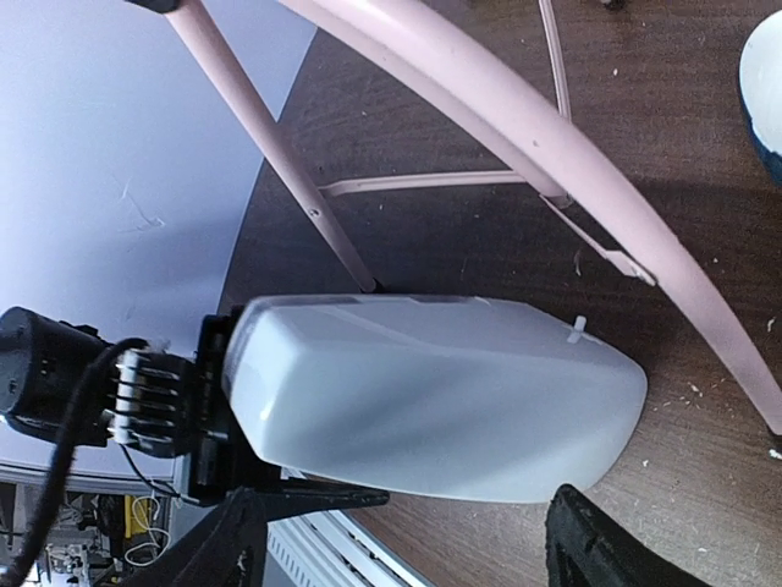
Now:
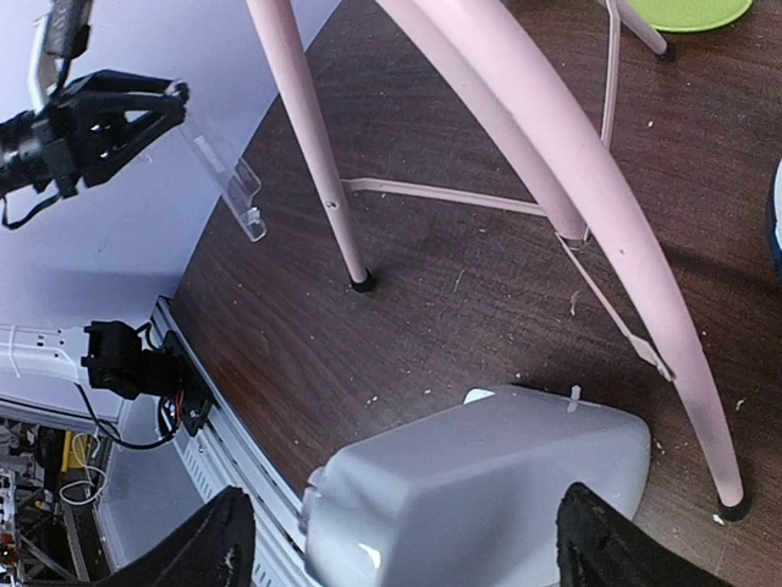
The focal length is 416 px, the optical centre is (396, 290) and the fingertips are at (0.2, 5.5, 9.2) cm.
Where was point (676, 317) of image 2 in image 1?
[638, 214]
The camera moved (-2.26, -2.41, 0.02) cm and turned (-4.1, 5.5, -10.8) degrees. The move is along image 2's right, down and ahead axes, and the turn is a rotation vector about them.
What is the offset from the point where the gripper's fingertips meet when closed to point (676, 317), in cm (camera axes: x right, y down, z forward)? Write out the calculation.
Match in image 1: (638, 214)
Lens distortion: too large to triangulate
Depth by eye ≈ 9.3 cm
Right of the camera ≈ 7.5 cm
Down from the camera ≈ 0.7 cm
From the fingertips = (right, down, depth) - fingertips = (7.5, 0.7, 9.3) - (0.2, 5.5, 9.2) = (7.3, -4.8, 0.1) cm
Would the fingertips close on that exact spot? no
